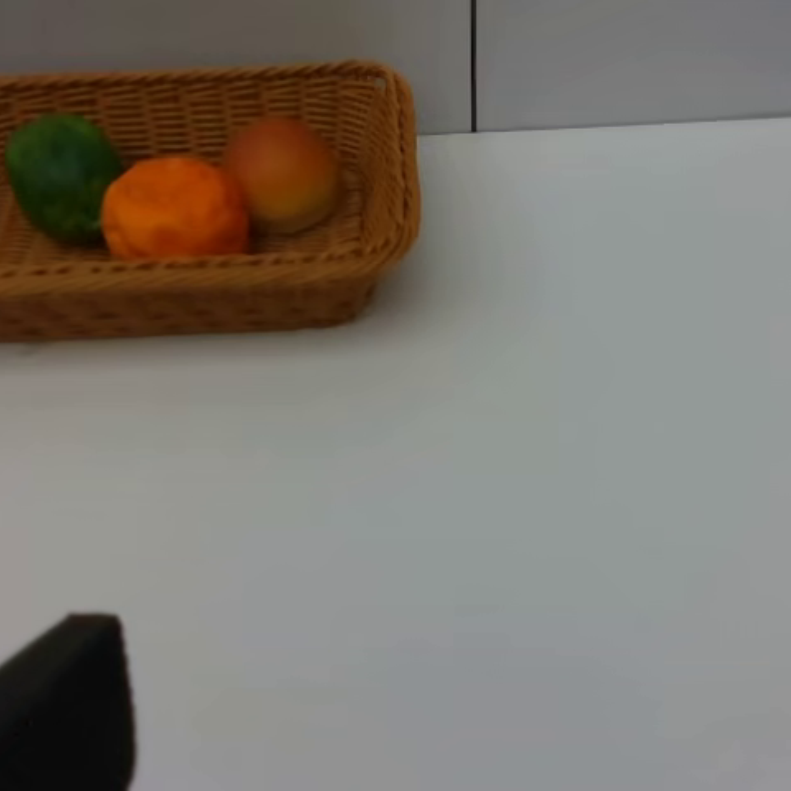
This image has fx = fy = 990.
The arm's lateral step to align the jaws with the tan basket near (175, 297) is 14.6 cm left.
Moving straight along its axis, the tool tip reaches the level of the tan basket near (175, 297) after 39.9 cm.
